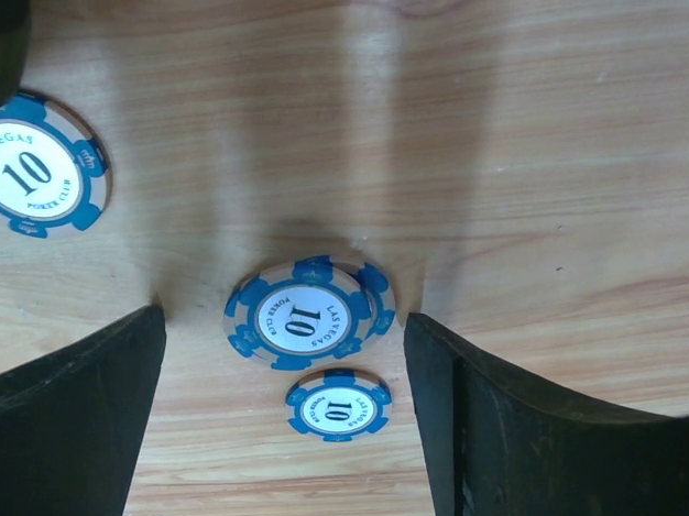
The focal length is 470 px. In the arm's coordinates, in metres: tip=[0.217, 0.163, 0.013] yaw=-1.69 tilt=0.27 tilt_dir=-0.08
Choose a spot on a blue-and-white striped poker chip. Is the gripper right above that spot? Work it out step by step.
Blue-and-white striped poker chip: pixel (29, 162)
Spot straight below the gripper: (282, 318)
Offset right in the image ≈ -0.061 m
Offset up in the image ≈ 0.054 m
Image right, in the arm's axes = (cos(yaw), sin(yaw)) = (cos(-1.69), sin(-1.69)) = (-0.119, -0.993)
Image up, in the arm's axes = (-sin(yaw), cos(yaw)) = (0.993, -0.119)
Move = offset right × image right + offset up × image up = -0.061 × (-0.119, -0.993) + 0.054 × (0.993, -0.119) = (0.061, 0.054) m
New position = tip + move = (0.217, 0.163) + (0.061, 0.054) = (0.278, 0.217) m
Distance to move = √(0.061² + 0.054²) = 0.081 m
Lined up (within 0.02 m)? 0.081 ≥ 0.02, so no
